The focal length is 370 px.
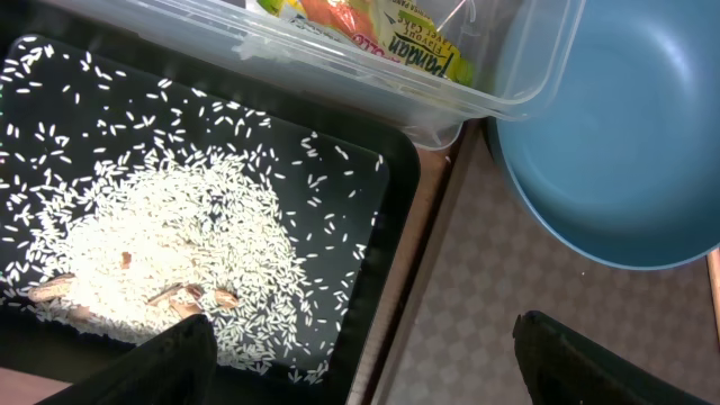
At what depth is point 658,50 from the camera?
267mm

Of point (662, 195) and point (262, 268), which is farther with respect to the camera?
point (662, 195)

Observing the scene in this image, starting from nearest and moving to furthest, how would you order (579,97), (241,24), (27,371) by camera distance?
(241,24) → (27,371) → (579,97)

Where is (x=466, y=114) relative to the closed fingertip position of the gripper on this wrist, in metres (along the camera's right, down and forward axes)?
(0.050, -0.076, 0.079)

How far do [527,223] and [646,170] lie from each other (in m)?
0.10

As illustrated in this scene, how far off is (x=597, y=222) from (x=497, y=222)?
0.249 ft

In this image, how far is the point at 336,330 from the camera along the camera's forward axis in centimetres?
24.8

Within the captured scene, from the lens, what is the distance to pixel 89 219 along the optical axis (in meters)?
0.23

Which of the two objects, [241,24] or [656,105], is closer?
[241,24]

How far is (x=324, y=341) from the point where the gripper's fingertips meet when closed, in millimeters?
165

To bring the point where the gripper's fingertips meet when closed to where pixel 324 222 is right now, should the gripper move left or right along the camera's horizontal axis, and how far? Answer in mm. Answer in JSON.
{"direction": "left", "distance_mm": 25}

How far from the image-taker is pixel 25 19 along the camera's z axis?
8.39 inches

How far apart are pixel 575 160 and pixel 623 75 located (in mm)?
75

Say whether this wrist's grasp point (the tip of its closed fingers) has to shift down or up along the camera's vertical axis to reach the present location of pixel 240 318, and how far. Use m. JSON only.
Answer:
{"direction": "down", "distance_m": 0.042}

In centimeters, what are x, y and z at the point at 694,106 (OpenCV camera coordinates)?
(24.5, -7.2, 26.8)

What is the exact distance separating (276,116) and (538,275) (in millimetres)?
218

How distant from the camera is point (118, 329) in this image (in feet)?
0.75

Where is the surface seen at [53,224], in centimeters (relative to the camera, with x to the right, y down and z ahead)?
(-19.2, 1.3, 22.4)

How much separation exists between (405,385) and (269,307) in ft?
0.36

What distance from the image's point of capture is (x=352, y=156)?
24.8 centimetres

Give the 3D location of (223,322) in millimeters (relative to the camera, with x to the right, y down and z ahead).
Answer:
(-91, 78, 238)

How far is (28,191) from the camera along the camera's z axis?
22.2 centimetres

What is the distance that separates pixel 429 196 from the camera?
25.7 centimetres

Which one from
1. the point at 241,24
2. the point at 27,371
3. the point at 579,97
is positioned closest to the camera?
the point at 241,24

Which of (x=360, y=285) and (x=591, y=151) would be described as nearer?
(x=360, y=285)

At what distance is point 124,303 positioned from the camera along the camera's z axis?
228 millimetres

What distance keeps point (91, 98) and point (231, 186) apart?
10.1 centimetres
